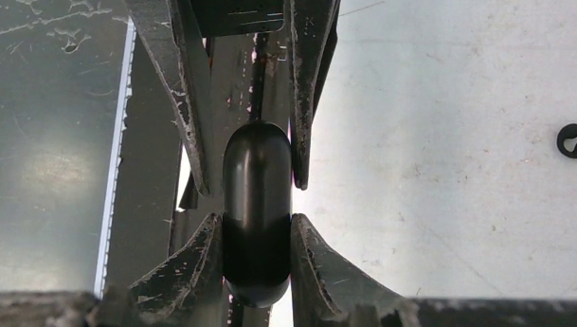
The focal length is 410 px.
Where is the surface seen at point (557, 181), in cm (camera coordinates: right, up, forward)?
(20.4, -1.4, 32.3)

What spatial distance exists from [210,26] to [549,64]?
285 millimetres

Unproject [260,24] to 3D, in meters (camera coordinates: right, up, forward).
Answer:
(-0.013, 0.064, 0.188)

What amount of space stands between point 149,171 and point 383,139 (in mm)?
206

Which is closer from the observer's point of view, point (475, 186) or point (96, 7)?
point (475, 186)

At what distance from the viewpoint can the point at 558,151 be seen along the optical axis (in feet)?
1.069

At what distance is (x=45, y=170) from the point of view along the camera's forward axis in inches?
14.71

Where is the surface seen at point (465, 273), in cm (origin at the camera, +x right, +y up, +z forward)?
(13.6, -8.5, 32.2)

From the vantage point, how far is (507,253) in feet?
1.050

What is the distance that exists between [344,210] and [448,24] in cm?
17.8

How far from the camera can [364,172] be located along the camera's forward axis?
0.342m

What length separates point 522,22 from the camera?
34.3 cm

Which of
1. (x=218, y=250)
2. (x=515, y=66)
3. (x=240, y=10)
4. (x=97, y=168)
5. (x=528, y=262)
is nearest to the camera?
(x=218, y=250)

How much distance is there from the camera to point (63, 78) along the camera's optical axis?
0.384 m

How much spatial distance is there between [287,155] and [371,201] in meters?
0.207

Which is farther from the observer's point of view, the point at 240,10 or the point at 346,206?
the point at 346,206

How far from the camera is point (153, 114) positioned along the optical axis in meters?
0.367

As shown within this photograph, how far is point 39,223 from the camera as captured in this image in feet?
1.205

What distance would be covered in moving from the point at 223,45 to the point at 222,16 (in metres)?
0.199

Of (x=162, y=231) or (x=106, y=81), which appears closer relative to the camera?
(x=162, y=231)

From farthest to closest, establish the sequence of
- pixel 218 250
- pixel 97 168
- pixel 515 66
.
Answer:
1. pixel 97 168
2. pixel 515 66
3. pixel 218 250

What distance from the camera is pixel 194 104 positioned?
0.147 meters

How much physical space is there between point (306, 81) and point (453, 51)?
9.72 inches
